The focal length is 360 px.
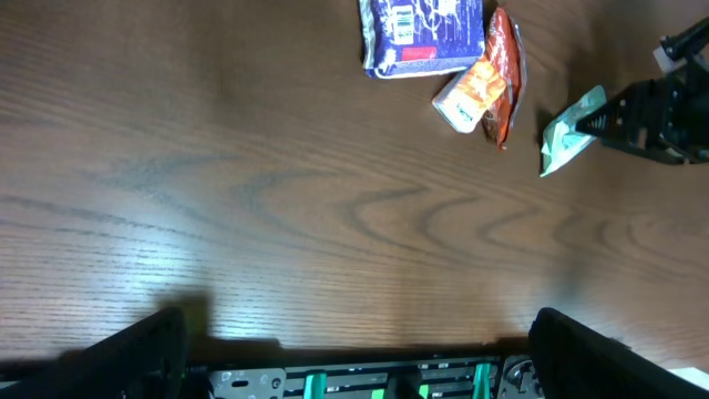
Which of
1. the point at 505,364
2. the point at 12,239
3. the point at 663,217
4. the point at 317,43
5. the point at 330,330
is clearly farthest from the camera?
the point at 663,217

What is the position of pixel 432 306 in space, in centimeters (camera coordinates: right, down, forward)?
(9.8, 13.7, 46.3)

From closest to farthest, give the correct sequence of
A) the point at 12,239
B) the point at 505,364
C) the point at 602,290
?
the point at 12,239 → the point at 505,364 → the point at 602,290

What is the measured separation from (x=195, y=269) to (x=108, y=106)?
0.160 metres

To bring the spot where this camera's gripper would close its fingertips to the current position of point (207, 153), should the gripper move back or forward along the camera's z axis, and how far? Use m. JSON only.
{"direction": "forward", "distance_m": 0.238}

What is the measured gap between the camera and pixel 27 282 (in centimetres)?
29.0

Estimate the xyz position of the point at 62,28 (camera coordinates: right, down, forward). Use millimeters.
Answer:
(-230, -135, 279)

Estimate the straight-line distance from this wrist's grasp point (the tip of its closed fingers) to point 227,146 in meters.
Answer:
0.285

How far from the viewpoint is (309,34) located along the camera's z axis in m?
0.357

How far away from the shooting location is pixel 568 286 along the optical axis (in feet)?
1.871

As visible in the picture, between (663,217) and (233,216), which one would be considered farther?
(663,217)

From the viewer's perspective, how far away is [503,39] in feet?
1.340

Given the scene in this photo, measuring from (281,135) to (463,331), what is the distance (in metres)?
0.354

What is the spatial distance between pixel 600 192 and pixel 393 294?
1.303ft

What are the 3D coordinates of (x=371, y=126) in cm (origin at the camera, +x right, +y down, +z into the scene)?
(1.7, -8.1, 39.7)

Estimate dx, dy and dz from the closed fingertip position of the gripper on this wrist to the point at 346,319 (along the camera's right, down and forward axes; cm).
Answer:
(-1.1, 10.4, 31.9)

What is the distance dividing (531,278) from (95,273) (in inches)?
21.15

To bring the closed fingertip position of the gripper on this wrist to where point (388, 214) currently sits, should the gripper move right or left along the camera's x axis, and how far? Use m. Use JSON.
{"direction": "right", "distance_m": 0.038}

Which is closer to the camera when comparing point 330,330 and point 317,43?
point 317,43

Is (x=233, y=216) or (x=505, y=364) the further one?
(x=505, y=364)

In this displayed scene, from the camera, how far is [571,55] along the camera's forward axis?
511mm

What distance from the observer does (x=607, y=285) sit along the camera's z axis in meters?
0.613

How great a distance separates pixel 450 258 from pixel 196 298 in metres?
0.301

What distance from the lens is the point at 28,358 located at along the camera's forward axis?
11.71 inches

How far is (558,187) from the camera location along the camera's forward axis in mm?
533

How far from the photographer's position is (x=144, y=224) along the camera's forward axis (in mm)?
319

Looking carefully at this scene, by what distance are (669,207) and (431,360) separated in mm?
566
